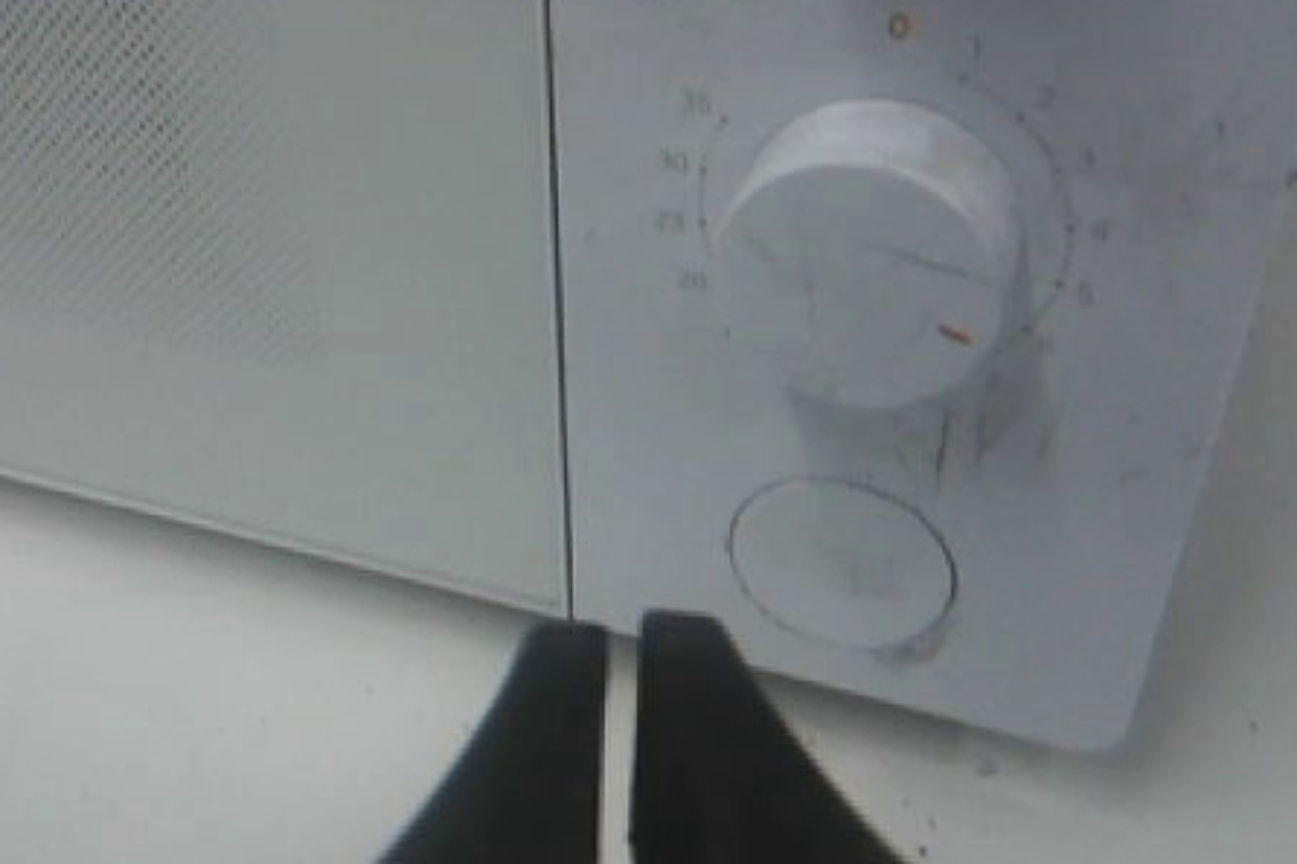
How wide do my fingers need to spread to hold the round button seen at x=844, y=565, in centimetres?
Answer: 3.6 centimetres
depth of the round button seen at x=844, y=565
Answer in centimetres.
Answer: 22.8 centimetres
